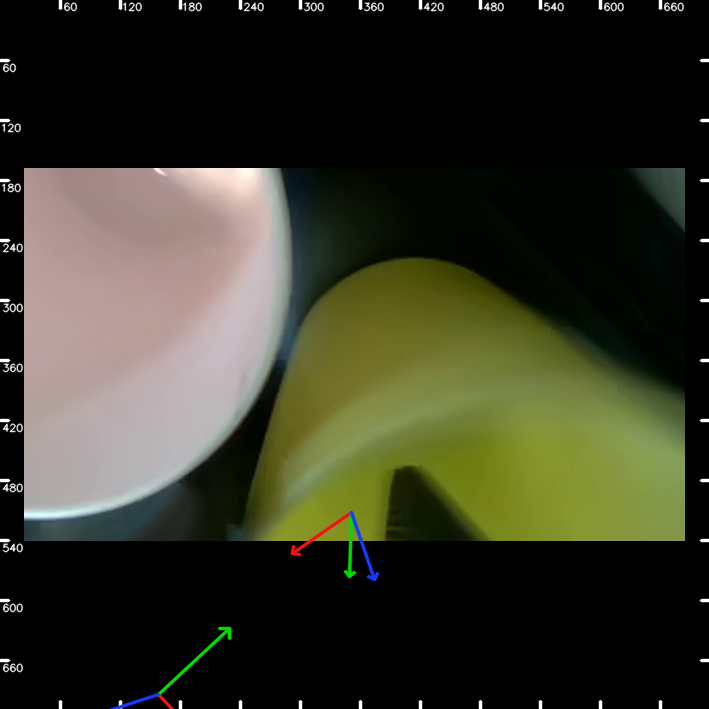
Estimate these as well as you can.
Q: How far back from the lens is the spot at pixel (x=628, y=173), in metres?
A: 0.153
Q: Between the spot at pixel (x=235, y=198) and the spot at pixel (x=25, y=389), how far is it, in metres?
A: 0.066
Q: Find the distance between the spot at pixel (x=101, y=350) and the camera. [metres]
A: 0.111
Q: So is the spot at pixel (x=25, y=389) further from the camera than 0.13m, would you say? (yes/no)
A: No.
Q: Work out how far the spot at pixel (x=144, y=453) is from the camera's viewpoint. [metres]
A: 0.090
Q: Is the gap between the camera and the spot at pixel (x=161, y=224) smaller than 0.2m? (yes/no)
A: Yes.
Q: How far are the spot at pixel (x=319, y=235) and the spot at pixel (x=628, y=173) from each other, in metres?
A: 0.070
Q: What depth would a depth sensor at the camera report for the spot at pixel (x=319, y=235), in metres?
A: 0.157
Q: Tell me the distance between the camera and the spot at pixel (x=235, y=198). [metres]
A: 0.144
